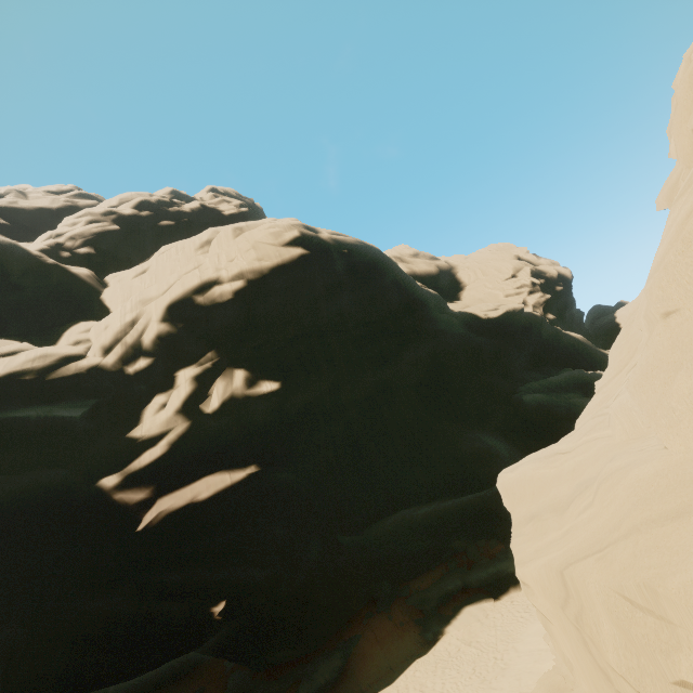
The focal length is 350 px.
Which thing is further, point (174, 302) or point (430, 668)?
point (174, 302)

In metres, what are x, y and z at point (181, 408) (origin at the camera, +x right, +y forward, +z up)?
(-12.26, 25.73, -4.62)

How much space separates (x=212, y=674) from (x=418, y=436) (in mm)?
22862

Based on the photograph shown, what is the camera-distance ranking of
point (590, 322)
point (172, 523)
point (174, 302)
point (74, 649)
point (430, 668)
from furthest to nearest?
point (590, 322) → point (174, 302) → point (172, 523) → point (430, 668) → point (74, 649)

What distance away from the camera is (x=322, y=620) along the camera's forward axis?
22.5 metres

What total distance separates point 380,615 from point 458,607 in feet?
17.1

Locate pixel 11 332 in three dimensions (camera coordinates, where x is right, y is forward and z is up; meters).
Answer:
(-31.61, 32.69, 1.28)

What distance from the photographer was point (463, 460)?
96.0 ft

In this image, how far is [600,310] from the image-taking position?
77.6 meters

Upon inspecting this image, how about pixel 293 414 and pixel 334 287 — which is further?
pixel 334 287

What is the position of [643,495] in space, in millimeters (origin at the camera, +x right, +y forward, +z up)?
(4976, 5801, -2493)

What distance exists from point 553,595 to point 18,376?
33108 mm

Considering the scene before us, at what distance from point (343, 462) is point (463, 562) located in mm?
11684

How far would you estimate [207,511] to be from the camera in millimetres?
22859

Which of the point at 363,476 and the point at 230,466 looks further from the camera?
the point at 363,476

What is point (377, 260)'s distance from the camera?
1561 inches

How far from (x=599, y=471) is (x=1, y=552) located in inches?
1035

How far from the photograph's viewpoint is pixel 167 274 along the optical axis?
35219 mm

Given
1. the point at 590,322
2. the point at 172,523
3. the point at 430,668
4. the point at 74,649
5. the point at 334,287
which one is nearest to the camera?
the point at 74,649

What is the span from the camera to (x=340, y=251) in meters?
37.5

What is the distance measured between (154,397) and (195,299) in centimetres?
832

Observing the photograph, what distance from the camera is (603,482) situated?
7359mm

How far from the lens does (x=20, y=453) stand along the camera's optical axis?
23.2 meters
